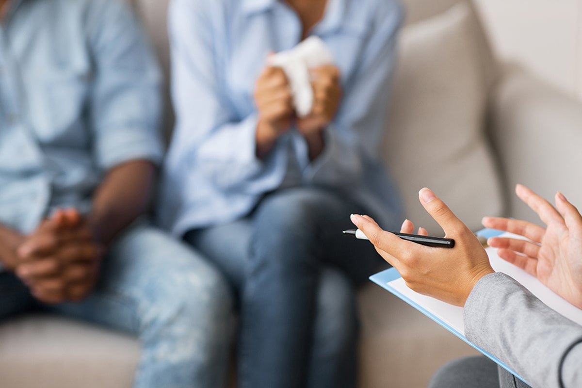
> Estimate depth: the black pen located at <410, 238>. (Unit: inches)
It's roughly 41.7 inches from the lens.
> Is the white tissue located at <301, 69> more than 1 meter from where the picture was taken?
yep
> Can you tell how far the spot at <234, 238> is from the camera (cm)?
167.3 centimeters, roughly.
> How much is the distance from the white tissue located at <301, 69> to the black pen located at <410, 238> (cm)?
Straight line: 64.1 centimeters.
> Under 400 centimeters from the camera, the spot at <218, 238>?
yep
